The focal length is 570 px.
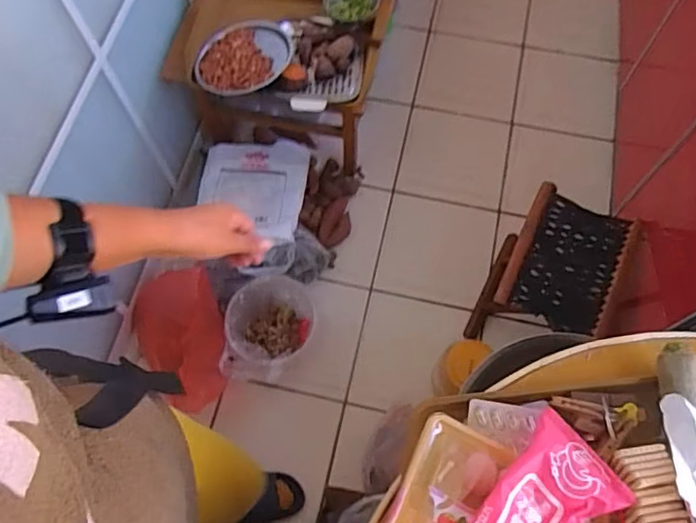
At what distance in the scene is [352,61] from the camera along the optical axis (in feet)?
4.395

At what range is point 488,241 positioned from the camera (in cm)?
158.6

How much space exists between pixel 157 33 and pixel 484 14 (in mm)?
1114

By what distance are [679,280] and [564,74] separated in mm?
801

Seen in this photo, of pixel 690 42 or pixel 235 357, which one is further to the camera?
pixel 690 42

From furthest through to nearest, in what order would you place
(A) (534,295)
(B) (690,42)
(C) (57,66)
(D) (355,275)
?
(B) (690,42), (D) (355,275), (A) (534,295), (C) (57,66)

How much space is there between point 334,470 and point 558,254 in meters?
0.707

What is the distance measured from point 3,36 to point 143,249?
647mm

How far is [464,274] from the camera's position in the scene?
155.2 centimetres

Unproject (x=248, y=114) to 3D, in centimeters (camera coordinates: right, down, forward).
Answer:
(-27.7, -40.8, 158.2)

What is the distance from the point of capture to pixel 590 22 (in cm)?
187.3

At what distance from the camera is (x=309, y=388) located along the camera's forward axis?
145.8 cm

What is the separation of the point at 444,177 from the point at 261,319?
69.8 cm

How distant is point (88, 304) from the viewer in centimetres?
50.2

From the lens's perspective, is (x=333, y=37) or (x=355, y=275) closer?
(x=333, y=37)

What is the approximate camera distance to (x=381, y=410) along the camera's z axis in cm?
139.5

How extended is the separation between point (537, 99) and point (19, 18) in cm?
142.8

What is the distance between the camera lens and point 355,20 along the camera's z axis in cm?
136.3

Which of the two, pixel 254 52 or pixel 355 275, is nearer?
pixel 254 52

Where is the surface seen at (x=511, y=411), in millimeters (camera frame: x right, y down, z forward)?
(180, 165, 626)

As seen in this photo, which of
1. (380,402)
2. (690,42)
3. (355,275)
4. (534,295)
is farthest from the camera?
(690,42)

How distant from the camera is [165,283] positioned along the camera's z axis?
140.2 cm

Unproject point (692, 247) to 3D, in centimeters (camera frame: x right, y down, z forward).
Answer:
(80.2, -3.3, 132.7)
